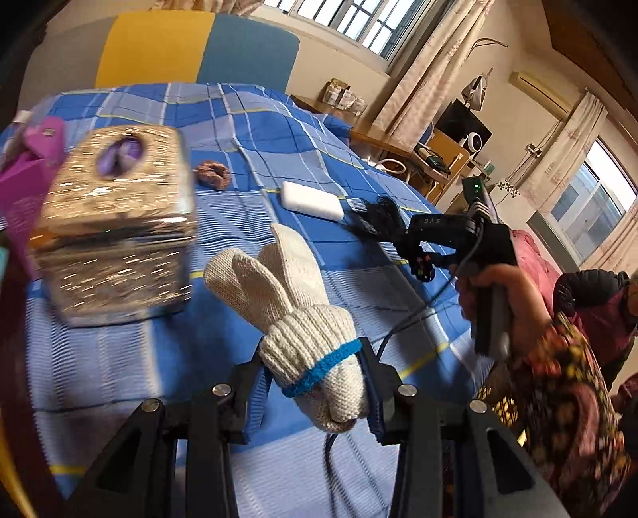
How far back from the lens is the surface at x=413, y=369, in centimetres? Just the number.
24.7
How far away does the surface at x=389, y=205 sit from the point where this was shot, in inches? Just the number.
14.3
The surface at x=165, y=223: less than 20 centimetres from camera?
yes
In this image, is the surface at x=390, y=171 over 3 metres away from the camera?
no
